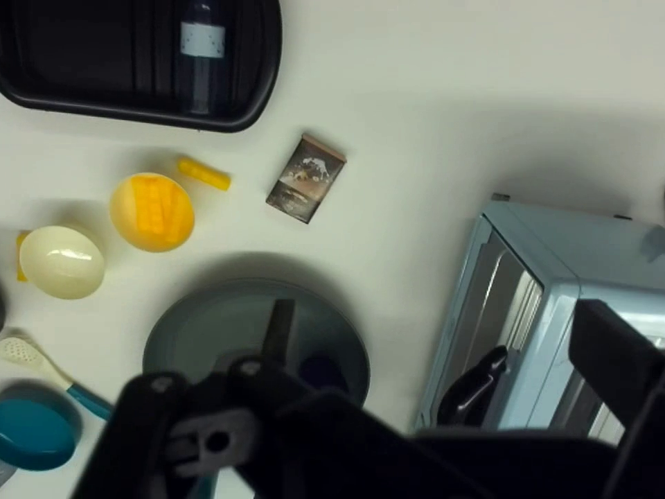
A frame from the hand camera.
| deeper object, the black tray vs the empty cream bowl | The empty cream bowl |
